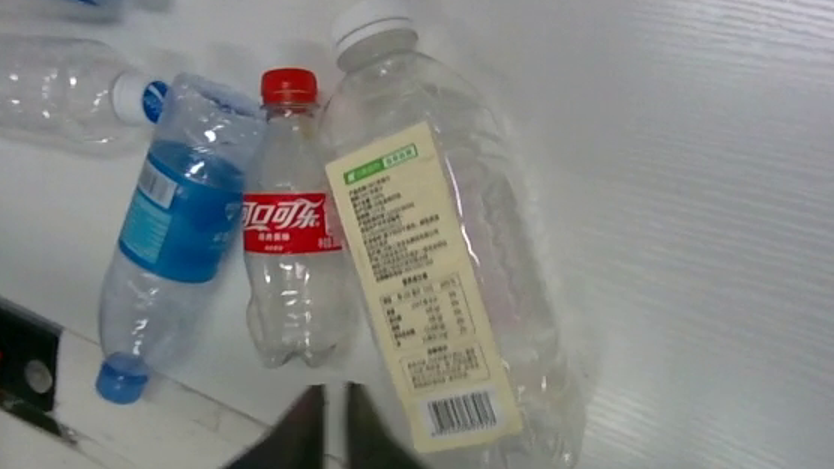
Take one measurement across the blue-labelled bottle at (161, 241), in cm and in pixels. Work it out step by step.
Physical size: about 5.9 cm
Opposite edges: (122, 228), (220, 261)
Apparent size = sqrt((220 - 122)^2 + (261 - 228)^2) = 103 px
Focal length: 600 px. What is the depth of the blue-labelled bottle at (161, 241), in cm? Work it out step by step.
Distance from the camera = focal length * physical size / apparent size = 600 * 5.9 / 103 = 34.4 cm
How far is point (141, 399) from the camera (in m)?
0.458
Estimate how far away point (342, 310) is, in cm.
33.6
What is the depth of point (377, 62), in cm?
27.1
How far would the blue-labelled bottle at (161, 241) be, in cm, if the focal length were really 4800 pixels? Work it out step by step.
Distance from the camera = focal length * physical size / apparent size = 4800 * 5.9 / 103 = 275.0 cm
